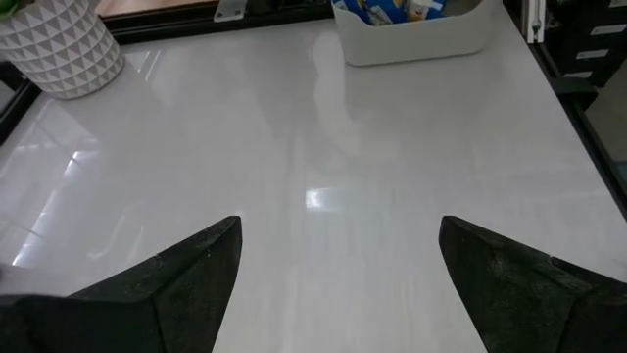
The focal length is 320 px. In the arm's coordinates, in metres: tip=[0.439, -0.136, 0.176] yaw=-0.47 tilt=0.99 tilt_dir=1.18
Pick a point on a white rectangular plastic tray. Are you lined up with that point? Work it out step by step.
White rectangular plastic tray: pixel (411, 38)
Where the gripper would land, going straight down: (357, 334)
Offset right in the image ~ 0.087 m
Offset up in the image ~ 0.306 m
Image right, in the arm's axes = (cos(yaw), sin(yaw)) = (cos(-0.47), sin(-0.47)) = (0.892, -0.453)
Image up, in the arm's axes = (-sin(yaw), cos(yaw)) = (0.453, 0.892)
Move = offset right * image right + offset up * image up = 0.087 * (0.892, -0.453) + 0.306 * (0.453, 0.892) = (0.216, 0.234) m
Target = tip + move = (0.439, -0.136) + (0.216, 0.234) = (0.655, 0.098) m
Distance to move = sqrt(0.216**2 + 0.234**2) = 0.318 m
Lined up (within 0.02 m)? 0.318 >= 0.02, so no
